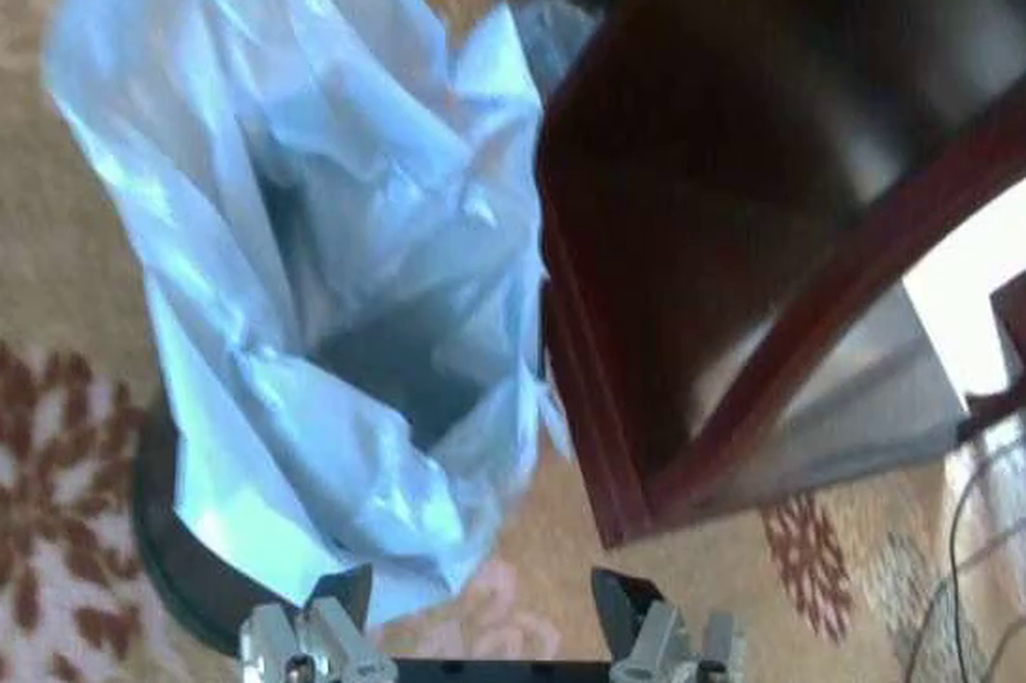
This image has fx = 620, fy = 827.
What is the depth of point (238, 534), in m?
0.300
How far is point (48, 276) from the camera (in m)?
0.525
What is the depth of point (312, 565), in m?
0.305
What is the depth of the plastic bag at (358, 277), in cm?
37.6
